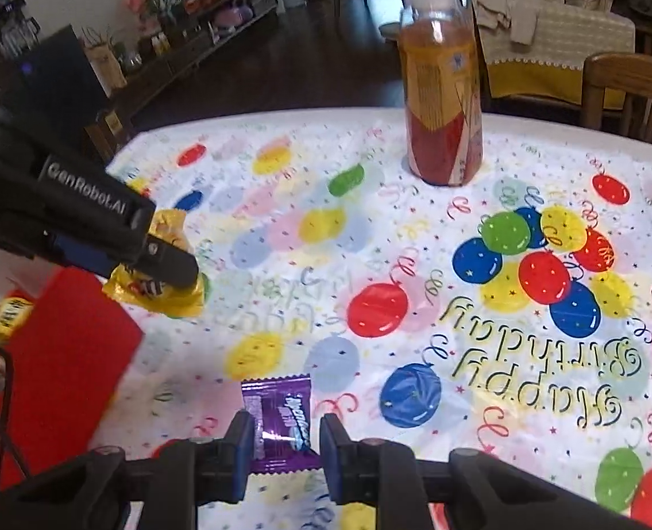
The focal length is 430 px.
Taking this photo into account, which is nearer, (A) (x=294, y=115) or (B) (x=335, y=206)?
(B) (x=335, y=206)

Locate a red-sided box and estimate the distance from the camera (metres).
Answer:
[67, 357], 0.258 metres

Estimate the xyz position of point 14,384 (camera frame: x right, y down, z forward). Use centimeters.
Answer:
(-20.0, 7.1, 21.4)

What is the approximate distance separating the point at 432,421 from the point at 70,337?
0.825ft

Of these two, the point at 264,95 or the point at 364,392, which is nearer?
the point at 364,392

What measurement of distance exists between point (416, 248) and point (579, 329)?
14.6 centimetres

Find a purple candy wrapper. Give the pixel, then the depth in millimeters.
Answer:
[280,420], 124 millimeters

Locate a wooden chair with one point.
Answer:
[636, 87]

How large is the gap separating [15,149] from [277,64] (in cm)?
304.3

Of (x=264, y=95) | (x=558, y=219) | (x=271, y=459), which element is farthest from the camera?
(x=264, y=95)

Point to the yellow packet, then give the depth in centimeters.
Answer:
[159,291], 19.9 centimeters

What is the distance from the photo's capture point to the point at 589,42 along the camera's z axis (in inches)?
52.12

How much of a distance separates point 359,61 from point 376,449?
2.82 metres

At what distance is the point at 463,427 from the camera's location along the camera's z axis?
0.24m

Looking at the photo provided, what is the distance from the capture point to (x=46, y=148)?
0.11 m

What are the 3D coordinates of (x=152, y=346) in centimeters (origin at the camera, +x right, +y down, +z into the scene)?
(-14.3, 6.5, 32.8)

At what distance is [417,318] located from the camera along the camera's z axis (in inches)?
11.77

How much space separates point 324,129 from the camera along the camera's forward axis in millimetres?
506

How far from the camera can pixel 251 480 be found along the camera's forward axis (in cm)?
23.9

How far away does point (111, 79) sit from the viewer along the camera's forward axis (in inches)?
85.91

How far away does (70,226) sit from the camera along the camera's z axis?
5.15 inches
